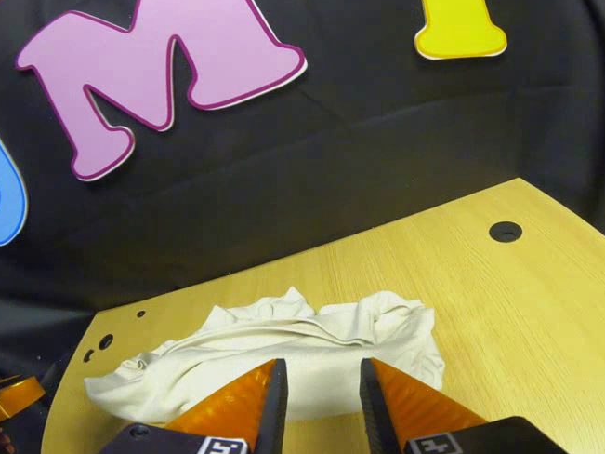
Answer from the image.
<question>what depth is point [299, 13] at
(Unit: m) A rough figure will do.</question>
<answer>0.27 m</answer>
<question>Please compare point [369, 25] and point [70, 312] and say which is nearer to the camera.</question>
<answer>point [369, 25]</answer>
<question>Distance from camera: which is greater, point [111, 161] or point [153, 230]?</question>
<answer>point [153, 230]</answer>
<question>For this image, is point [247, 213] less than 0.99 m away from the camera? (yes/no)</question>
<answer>yes</answer>
